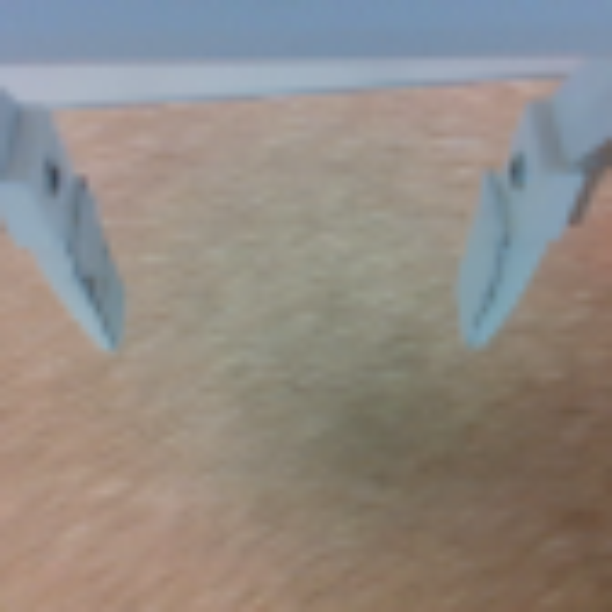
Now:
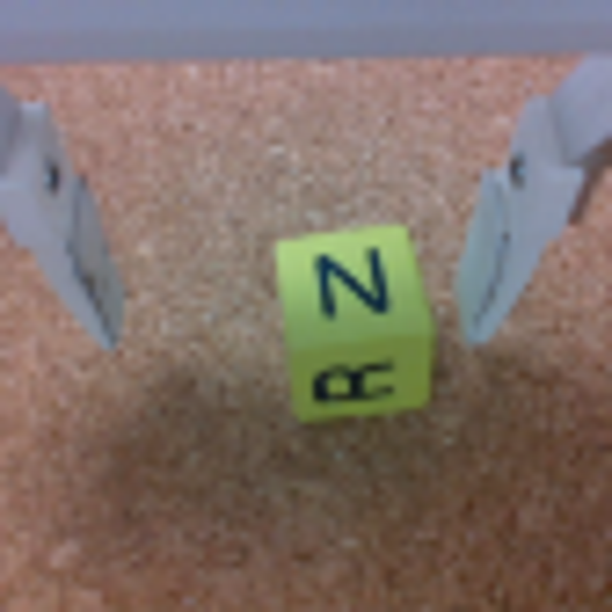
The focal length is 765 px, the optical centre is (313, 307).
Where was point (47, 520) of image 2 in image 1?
out of view
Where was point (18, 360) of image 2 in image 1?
out of view
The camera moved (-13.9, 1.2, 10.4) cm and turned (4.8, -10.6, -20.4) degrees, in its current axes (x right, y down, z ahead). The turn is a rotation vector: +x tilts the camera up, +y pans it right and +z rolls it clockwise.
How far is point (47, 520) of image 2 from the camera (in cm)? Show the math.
Match in image 1: out of view, so can't triangulate
Depth: about 18.9 cm
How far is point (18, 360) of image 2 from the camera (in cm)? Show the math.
Match in image 1: out of view, so can't triangulate
Depth: about 22.0 cm
